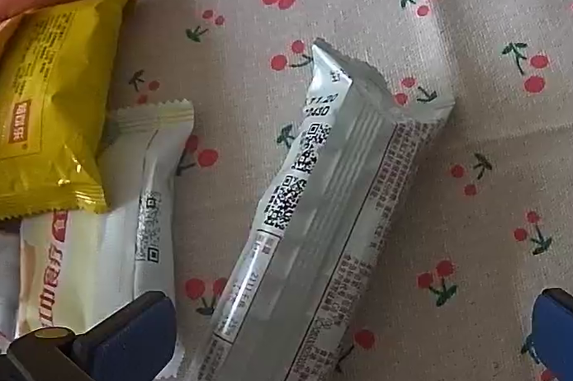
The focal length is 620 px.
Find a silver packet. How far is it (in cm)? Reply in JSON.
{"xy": [305, 242], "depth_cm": 14.6}
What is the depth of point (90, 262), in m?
0.17
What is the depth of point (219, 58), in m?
0.20
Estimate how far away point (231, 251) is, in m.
0.18
